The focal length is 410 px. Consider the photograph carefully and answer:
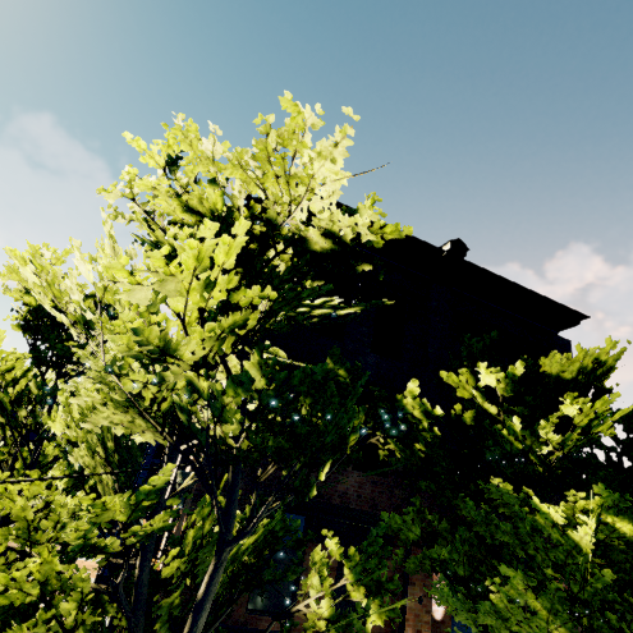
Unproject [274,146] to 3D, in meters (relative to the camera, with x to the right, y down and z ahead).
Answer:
(-0.45, -1.85, 4.30)

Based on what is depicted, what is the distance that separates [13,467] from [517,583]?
11.7 meters

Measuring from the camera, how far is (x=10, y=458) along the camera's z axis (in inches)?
456

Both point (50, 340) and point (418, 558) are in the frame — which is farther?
point (50, 340)

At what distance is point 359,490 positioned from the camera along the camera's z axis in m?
9.95

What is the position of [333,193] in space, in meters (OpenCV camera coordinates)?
(0.18, -1.36, 4.39)

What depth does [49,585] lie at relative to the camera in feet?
19.9

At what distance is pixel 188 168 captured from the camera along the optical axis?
22.3ft

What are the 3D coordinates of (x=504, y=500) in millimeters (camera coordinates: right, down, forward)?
(2994, 2893, 6622)

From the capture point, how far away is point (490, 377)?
7.34 meters

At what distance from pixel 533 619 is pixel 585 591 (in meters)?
0.82

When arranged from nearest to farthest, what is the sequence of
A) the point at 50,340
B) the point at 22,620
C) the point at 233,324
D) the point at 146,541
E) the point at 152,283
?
1. the point at 152,283
2. the point at 233,324
3. the point at 146,541
4. the point at 22,620
5. the point at 50,340

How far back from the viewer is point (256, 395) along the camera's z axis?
7.90 meters

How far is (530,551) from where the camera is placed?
21.1 ft

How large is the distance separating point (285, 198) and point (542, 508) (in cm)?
566

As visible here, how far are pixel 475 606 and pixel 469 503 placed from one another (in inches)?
56.6

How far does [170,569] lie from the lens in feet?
16.2

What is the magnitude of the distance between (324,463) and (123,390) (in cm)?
277

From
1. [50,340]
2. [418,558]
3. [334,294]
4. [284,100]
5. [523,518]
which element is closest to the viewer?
[284,100]

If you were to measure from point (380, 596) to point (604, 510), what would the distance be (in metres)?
3.60

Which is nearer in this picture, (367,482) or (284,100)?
(284,100)

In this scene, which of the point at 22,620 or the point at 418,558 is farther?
the point at 418,558

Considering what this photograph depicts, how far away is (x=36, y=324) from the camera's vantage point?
10319 millimetres
